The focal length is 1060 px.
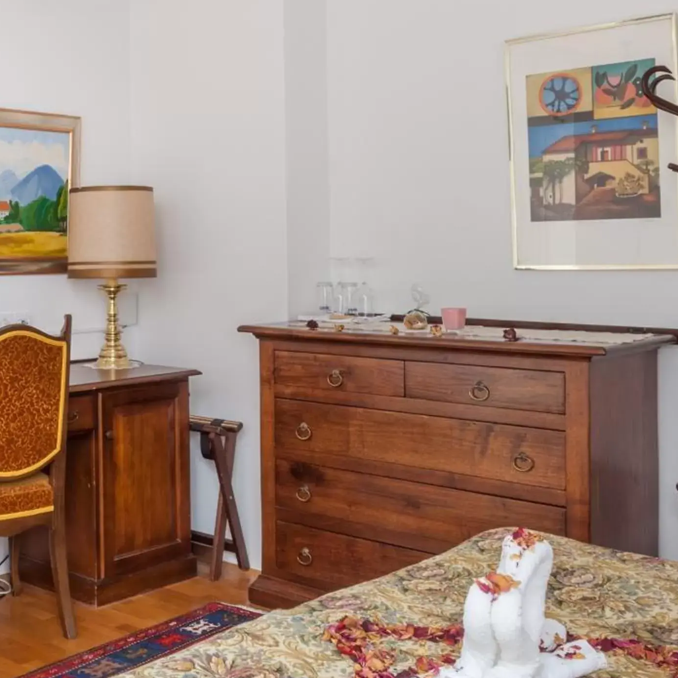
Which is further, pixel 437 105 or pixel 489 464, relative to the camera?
pixel 437 105

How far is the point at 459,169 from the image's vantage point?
13.1 feet

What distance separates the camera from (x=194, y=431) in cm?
456

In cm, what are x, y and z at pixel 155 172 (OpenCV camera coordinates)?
(-83, -75, 471)

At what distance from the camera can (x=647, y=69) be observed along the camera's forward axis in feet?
11.4

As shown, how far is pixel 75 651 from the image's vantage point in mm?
3549

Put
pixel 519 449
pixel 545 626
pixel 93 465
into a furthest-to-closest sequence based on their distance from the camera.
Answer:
pixel 93 465, pixel 519 449, pixel 545 626

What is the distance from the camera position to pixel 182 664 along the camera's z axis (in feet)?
5.84

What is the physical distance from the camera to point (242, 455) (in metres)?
4.49

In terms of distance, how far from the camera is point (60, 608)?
12.3ft

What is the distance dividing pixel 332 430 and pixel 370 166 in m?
1.18

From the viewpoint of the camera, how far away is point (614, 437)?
328cm

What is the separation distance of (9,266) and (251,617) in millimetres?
1722

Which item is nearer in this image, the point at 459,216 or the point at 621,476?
the point at 621,476

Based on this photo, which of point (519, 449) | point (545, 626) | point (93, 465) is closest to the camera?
point (545, 626)

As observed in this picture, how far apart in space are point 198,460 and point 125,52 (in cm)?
187

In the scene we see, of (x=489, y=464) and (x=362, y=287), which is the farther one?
(x=362, y=287)

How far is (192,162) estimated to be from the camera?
4561 mm

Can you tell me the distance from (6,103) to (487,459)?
2.45 m

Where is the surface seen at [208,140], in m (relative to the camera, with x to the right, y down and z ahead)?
(-0.57, -0.86, 4.50)

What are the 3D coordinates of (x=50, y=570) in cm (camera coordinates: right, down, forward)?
(-114, 91, 418)

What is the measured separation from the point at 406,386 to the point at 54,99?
6.83ft

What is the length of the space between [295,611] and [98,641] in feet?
6.04
